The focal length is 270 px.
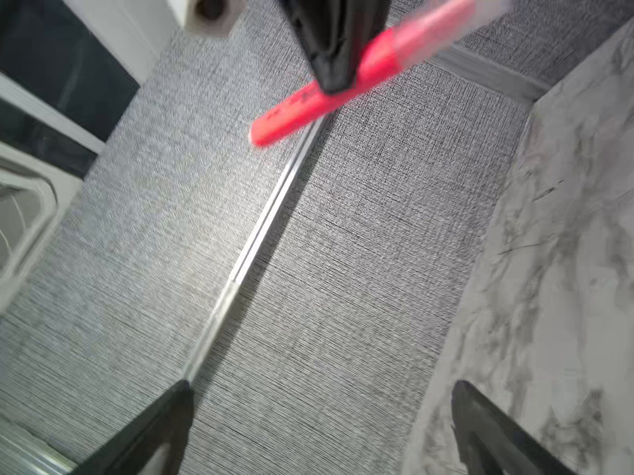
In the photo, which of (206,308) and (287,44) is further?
(287,44)

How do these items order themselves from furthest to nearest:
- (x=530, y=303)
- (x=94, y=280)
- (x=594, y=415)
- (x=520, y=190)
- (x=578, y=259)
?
(x=94, y=280) > (x=520, y=190) > (x=530, y=303) > (x=578, y=259) > (x=594, y=415)

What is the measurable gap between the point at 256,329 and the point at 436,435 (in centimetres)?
40.6

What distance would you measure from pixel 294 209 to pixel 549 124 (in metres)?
0.563

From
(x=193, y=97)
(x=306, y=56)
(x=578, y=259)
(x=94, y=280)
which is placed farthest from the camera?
(x=193, y=97)

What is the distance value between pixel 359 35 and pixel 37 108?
2.051m

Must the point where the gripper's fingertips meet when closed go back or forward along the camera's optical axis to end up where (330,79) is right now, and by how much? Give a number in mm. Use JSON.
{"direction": "forward", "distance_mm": 21}

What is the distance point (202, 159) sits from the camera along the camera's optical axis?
2.305 feet

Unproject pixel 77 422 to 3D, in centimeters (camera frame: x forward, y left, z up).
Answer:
(59.9, 54.2, -39.2)

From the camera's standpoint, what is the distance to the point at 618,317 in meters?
0.262

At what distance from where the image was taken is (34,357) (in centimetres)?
62.6

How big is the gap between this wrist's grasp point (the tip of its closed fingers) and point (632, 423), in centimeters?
30.5

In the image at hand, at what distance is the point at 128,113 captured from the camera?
28.64 inches

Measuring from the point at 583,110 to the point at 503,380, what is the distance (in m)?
0.445

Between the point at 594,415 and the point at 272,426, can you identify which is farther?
the point at 272,426

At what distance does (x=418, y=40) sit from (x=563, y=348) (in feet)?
1.211

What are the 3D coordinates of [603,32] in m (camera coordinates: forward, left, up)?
(0.518, -0.557, 0.375)

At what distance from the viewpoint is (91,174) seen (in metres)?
0.701

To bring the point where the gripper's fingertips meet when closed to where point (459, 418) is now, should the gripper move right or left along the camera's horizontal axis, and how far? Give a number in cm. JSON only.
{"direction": "right", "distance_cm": 4.6}

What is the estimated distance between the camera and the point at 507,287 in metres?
0.442

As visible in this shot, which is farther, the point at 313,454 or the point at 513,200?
the point at 313,454

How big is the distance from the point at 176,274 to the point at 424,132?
0.714 m

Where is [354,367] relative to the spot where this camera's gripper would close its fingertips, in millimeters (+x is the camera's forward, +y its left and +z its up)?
(512, -85, -228)

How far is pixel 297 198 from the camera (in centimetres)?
68.1

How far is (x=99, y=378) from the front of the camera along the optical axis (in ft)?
2.017

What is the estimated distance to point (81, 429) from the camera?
0.596 meters

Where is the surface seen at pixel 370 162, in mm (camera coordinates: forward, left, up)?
(691, -140, 182)
